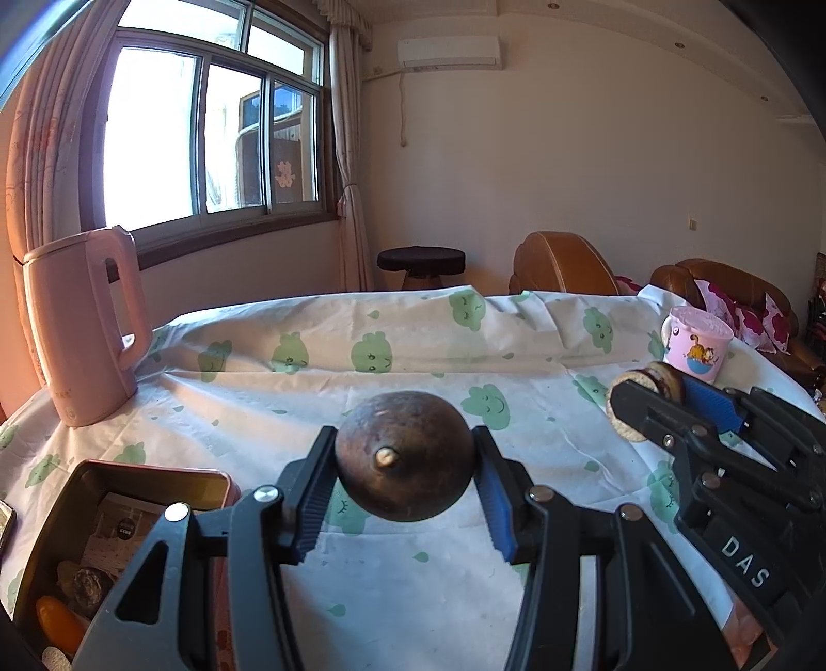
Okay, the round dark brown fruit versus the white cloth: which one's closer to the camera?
The round dark brown fruit

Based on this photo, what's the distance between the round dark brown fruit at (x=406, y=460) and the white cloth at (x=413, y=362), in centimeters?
About 25.0 cm

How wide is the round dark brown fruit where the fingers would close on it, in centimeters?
About 4.6 cm

